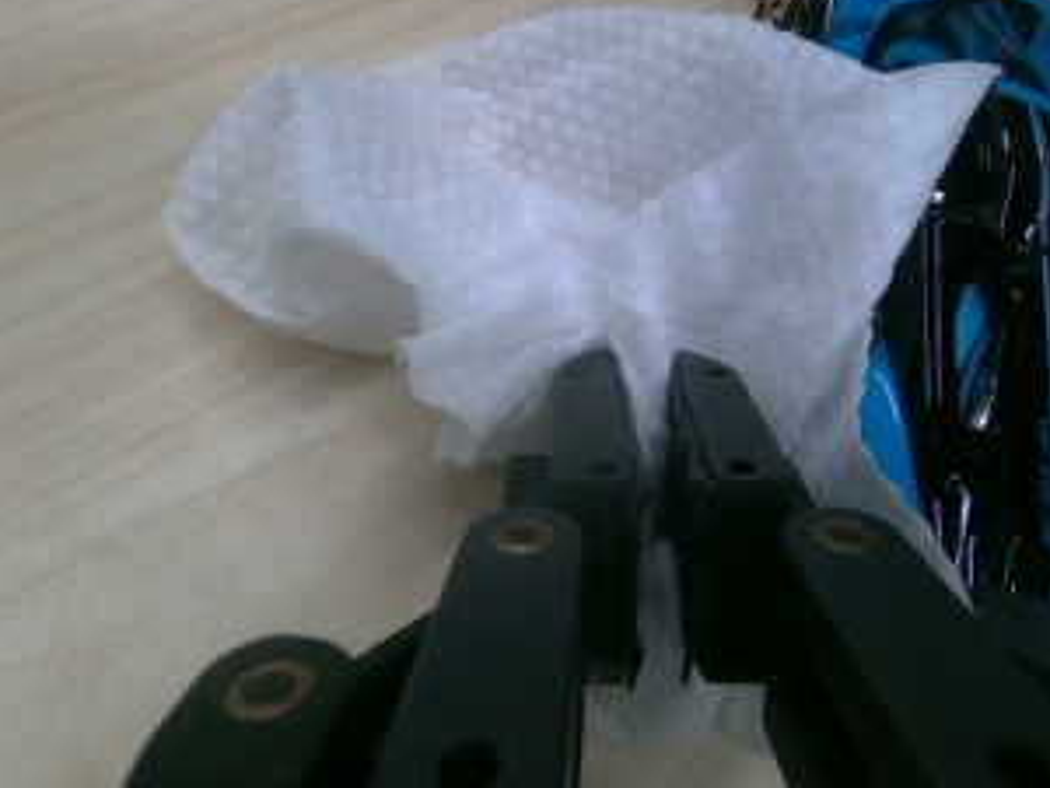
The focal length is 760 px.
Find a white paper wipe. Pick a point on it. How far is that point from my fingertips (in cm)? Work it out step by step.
Where the fingertips would meet: at (632, 418), depth ≈ 11.4 cm
White paper wipe: at (631, 180), depth ≈ 10.1 cm
Forward = object depth − fingertip depth = 10.1 − 11.4 = -1.3 cm
Right of the fingertips ≈ -0.1 cm
Down from the fingertips ≈ -3.2 cm
Distance = √(forward² + right² + down²) = √((-1.3)² + (-0.1)² + (-3.2)²) = 3.5 cm
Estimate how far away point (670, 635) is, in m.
0.082
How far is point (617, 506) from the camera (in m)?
0.067
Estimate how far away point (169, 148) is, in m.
0.113
